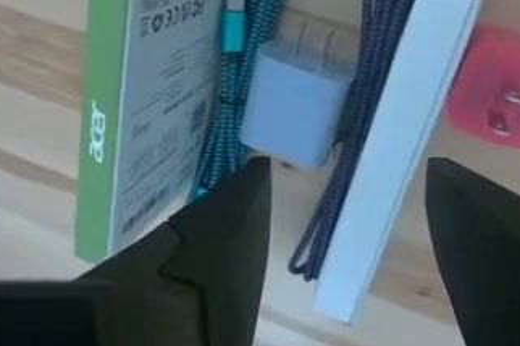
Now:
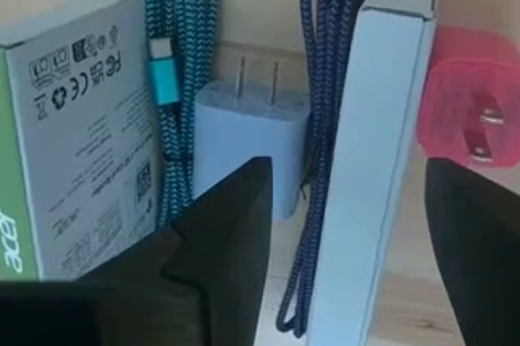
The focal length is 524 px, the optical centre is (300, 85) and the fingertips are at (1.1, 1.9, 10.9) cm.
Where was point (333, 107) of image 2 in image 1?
[377, 75]
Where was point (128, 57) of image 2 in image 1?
[208, 4]
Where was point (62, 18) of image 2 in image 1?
out of view
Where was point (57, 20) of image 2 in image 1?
out of view
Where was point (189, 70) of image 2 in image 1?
[257, 25]
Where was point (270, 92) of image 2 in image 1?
[322, 56]
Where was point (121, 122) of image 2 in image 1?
[194, 58]
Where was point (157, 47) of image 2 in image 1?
[232, 1]
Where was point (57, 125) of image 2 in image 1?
[151, 45]
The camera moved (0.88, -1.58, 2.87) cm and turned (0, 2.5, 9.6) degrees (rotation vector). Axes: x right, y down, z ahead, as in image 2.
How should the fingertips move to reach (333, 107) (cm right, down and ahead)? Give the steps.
Match in image 1: (377, 75)
Lens distortion: small
Corrected for the turn = (377, 75) rotated by (0, -2.5, -9.6) degrees = (351, 64)
Shift in y = 64 − 107 = -43 px
Pixels from centre = 64 − 85 = -21 px
Depth = (focal length × move down − pixels from centre × move ahead) ÷ shift = (524 × (-1.58) − (-21) × 2.87) ÷ (-43) = (-827.92 − (-60.27)) ÷ (-43) = -767.65 ÷ (-43) = 17.9 cm
Right of the camera = (x − centre x) × depth ÷ focal length = (333 − 300) × 17.9 ÷ 524 = 1.1 cm
Down from the camera = (y − centre y) × depth ÷ focal length = (107 − 85) × 17.9 ÷ 524 = 0.8 cm
From the fingertips = (right, down, depth) − fingertips = (1.1, 0.8, 17.9) − (1.1, 1.9, 10.9) = (0.0, -1.1, 7.0) cm
Is that point where the fingertips would close? no
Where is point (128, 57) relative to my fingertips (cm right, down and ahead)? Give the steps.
Match in image 1: (208, 4)
Lens distortion: small
Corrected for the turn = (208, 4) rotated by (0, -2.5, -9.6) degrees = (172, 22)
Shift in x = 172 − 128 = 44 px
Pixels from centre = 172 − 300 = -128 px
Depth = (focal length × move right − pixels from centre × move ahead) ÷ shift = (524 × 0.88 − (-128) × 2.87) ÷ 44 = (461.12 − (-367.36)) ÷ 44 = 828.48 ÷ 44 = 18.8 cm
Right of the camera = (x − centre x) × depth ÷ focal length = (128 − 300) × 18.8 ÷ 524 = -6.2 cm
Down from the camera = (y − centre y) × depth ÷ focal length = (57 − 85) × 18.8 ÷ 524 = -1.0 cm
From the fingertips = (right, down, depth) − fingertips = (-6.2, -1.0, 18.8) − (1.1, 1.9, 10.9) = (-7.3, -2.9, 7.9) cm
Is that point where the fingertips would close? no
